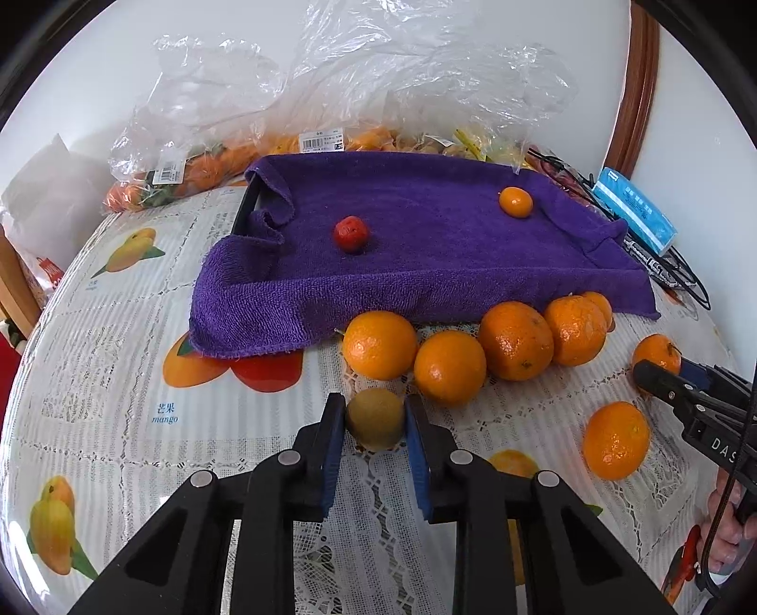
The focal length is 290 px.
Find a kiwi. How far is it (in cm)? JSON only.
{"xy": [375, 417], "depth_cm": 10.5}
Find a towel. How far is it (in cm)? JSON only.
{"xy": [426, 256], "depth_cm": 19.8}
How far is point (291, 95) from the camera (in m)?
0.202
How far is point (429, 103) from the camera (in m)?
0.266
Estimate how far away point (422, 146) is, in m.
0.317
